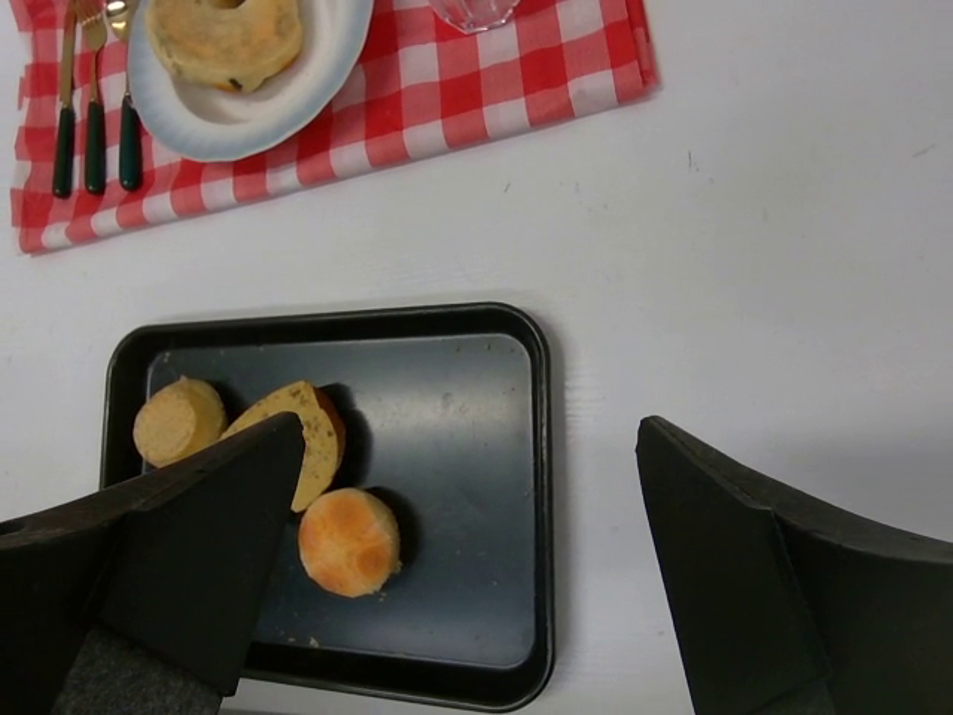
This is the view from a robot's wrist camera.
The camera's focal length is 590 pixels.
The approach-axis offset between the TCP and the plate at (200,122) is 32 centimetres.
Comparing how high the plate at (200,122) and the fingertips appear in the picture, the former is higher.
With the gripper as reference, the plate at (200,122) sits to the left.
